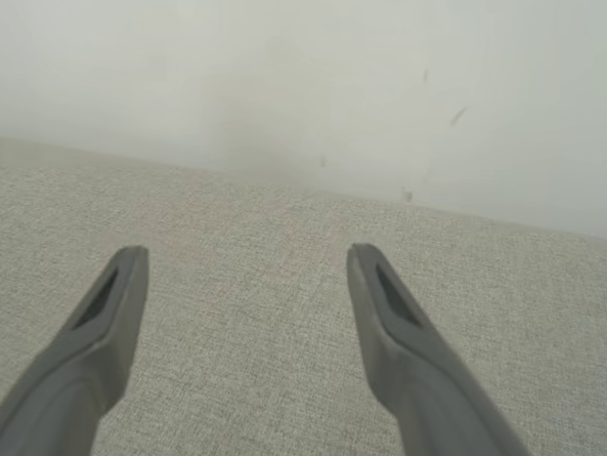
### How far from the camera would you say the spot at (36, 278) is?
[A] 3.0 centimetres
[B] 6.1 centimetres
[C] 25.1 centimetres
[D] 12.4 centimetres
C

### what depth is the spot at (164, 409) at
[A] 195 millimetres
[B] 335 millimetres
A

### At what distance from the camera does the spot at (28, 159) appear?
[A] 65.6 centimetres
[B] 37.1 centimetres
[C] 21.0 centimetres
B

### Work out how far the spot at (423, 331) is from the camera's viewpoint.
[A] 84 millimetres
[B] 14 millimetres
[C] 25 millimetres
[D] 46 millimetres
A

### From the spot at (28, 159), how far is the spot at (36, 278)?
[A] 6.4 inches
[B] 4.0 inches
A

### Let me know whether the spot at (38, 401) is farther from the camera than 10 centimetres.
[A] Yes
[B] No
B

